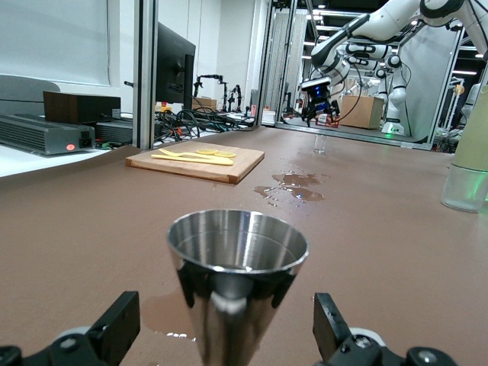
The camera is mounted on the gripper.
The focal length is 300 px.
**Give the distance from the end effector fingertips to the shiny silver jigger cup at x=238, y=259. (Unit: millimeters) Digits only.**
44

